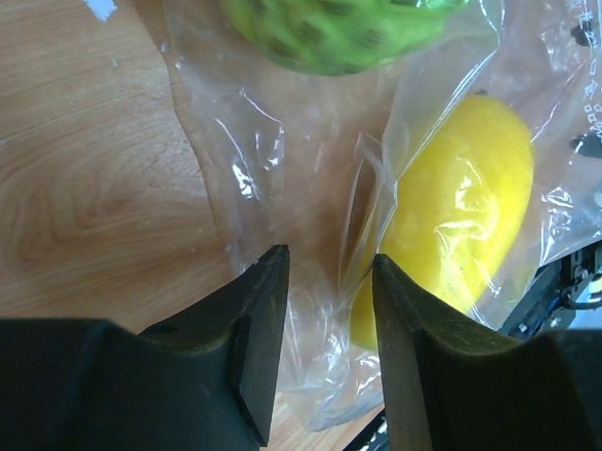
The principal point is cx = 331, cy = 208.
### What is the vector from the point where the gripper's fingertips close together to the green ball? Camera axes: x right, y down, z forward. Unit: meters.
-0.002, -0.068, -0.047

